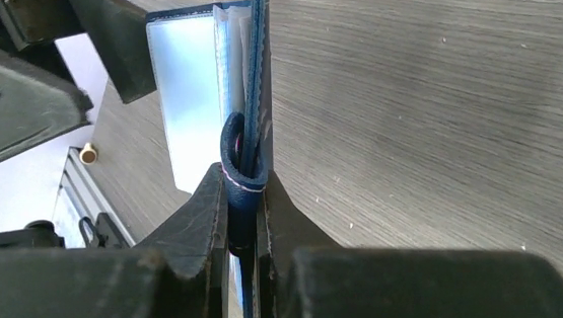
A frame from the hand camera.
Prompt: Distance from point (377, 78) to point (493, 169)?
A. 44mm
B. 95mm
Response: B

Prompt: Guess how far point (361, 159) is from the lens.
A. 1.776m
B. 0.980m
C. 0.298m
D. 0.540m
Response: C

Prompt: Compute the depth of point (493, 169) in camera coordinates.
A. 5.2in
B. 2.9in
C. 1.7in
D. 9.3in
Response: D

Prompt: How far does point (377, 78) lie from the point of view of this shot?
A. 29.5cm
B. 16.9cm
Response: A

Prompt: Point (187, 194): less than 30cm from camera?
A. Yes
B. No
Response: B

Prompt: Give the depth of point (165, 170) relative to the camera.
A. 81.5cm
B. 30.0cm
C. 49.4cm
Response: C

